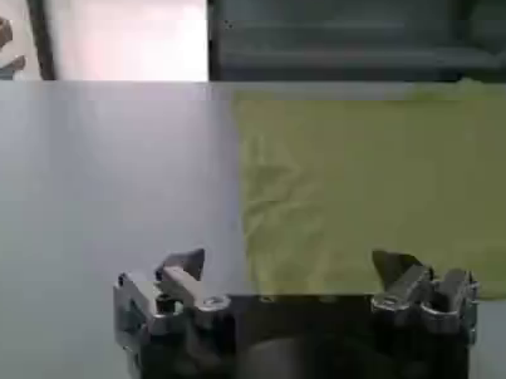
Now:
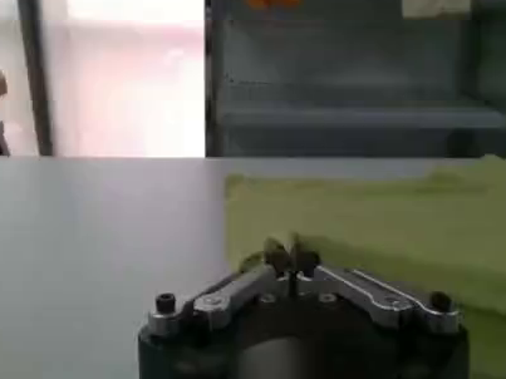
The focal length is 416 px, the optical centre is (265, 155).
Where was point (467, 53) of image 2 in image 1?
out of view
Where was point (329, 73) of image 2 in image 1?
[325, 17]
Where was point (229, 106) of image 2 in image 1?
[230, 46]
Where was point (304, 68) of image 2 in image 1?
[301, 12]
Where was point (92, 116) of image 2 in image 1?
[95, 63]
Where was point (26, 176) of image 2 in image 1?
[60, 93]
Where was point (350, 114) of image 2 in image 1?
[345, 54]
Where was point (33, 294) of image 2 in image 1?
[89, 164]
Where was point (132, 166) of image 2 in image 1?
[150, 86]
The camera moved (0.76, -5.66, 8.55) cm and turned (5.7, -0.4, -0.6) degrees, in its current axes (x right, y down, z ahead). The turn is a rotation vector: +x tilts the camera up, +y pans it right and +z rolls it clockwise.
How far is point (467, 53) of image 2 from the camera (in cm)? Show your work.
Same point in image 1: out of view, so can't triangulate
Estimated depth ≈ 147.6 cm
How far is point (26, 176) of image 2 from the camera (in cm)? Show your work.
Same point in image 1: (60, 93)
Lens distortion: small
With the camera's turn undone = (60, 93) rotated by (-5.7, 0.4, 0.6) degrees = (66, 133)
Disparity in y = 133 − 176 = -43 px
Pixels from centre = 133 − 155 = -22 px
Depth = (focal length × move down − pixels from centre × move ahead) / disparity = (416 × (-5.66) − (-22) × 8.55) / (-43) = (-2354.56 − (-188.1)) / (-43) = -2166.46 / (-43) = 50.4 cm
